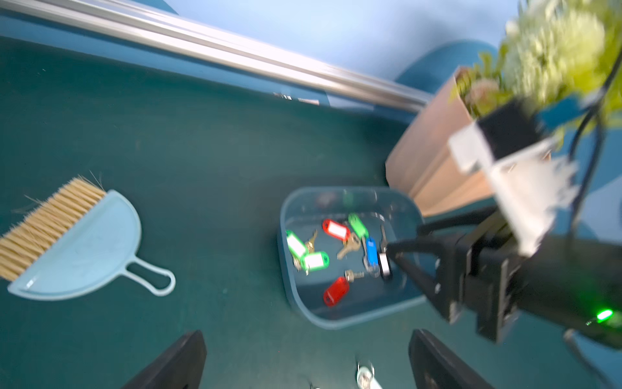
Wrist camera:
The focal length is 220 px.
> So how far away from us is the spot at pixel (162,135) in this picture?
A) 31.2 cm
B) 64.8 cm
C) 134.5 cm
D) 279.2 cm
A
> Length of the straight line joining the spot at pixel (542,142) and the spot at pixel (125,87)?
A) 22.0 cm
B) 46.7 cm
B
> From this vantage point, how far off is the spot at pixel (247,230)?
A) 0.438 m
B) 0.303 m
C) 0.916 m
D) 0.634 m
B
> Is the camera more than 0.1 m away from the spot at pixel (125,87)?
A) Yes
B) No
A
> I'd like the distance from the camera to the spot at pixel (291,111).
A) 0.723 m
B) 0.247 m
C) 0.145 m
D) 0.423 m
D
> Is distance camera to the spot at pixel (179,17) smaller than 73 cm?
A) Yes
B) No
A
